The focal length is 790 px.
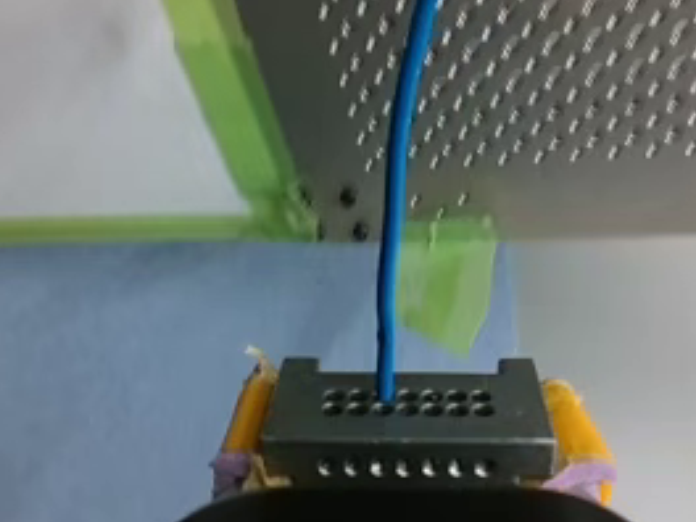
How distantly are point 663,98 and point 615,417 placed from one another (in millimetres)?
395

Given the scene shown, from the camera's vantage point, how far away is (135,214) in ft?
1.766

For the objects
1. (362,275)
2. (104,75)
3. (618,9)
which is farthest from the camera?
(362,275)

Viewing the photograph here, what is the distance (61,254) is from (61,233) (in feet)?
0.220

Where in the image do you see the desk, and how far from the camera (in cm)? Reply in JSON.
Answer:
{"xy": [655, 77], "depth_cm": 39.4}

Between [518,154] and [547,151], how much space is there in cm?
1.6

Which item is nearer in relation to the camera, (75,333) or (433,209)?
(433,209)

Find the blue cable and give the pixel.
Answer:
(396, 185)

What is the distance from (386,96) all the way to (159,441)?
0.425 metres

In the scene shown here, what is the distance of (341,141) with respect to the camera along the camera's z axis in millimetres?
459

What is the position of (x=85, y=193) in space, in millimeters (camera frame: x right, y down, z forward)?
(-171, -44, 534)

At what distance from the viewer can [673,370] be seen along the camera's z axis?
70.5 cm

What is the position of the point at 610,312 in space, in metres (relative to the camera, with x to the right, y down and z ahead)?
(0.227, 0.044, 0.672)

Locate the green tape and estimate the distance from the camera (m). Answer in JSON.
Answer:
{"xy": [233, 106], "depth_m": 0.450}

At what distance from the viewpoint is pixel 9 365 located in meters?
0.709

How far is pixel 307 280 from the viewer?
2.184ft

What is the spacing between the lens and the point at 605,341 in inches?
27.06

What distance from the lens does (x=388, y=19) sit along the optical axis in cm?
40.1

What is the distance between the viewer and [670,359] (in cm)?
69.5

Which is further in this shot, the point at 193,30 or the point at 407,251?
the point at 407,251

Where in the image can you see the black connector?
(404, 436)
